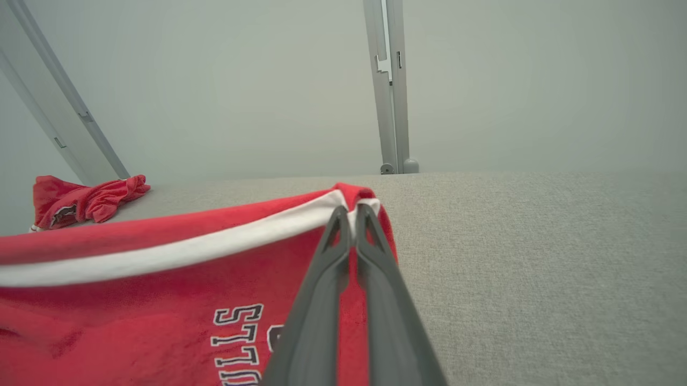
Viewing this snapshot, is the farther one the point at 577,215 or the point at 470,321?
the point at 577,215

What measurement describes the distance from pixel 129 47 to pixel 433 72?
31.71 inches

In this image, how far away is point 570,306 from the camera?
0.182 metres

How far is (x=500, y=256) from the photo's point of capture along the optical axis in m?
0.230

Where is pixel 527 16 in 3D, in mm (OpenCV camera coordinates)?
(344, -329, 482)

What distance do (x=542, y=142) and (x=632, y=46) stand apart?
22.3cm

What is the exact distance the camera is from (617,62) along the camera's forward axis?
47.8cm

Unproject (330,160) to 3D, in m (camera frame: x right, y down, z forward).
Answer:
(-0.037, -0.089, 0.749)

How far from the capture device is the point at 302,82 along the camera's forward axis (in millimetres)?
648

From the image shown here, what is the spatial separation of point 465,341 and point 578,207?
20.3cm

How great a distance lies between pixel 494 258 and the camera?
229mm

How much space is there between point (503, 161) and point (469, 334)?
57.3cm

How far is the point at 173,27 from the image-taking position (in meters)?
0.643

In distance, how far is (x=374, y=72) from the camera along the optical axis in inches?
23.61

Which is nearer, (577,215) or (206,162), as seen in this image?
(577,215)

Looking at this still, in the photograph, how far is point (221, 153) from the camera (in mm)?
827

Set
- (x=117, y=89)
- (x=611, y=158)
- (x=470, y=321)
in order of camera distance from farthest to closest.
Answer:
(x=117, y=89) → (x=611, y=158) → (x=470, y=321)

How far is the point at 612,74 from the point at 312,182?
0.613 metres

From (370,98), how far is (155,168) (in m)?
0.806

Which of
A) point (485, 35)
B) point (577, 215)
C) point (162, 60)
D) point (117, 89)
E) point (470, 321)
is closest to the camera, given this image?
point (470, 321)

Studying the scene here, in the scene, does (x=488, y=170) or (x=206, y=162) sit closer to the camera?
(x=488, y=170)

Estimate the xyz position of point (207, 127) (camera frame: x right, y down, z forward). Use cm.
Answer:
(-40.7, -19.2, 78.7)

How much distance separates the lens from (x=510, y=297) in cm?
19.6
